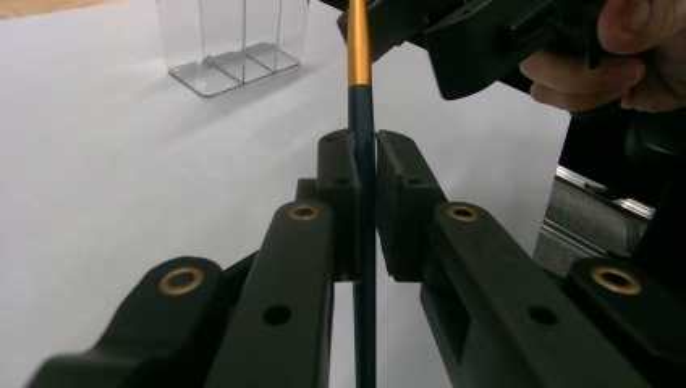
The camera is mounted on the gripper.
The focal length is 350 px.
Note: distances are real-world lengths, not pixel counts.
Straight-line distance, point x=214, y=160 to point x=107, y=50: eighteen centimetres.
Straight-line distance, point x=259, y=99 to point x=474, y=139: twenty-two centimetres.
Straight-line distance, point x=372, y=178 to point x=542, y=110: forty-three centimetres.
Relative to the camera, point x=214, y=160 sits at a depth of twenty-six centimetres.
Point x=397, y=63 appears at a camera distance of forty-four centimetres.
